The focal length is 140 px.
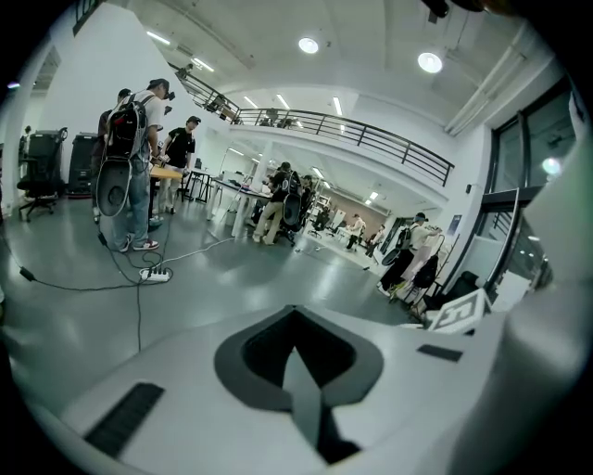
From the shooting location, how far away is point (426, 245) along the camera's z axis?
5.734 ft

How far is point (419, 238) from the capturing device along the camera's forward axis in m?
1.959

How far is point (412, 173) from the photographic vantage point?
2499 mm
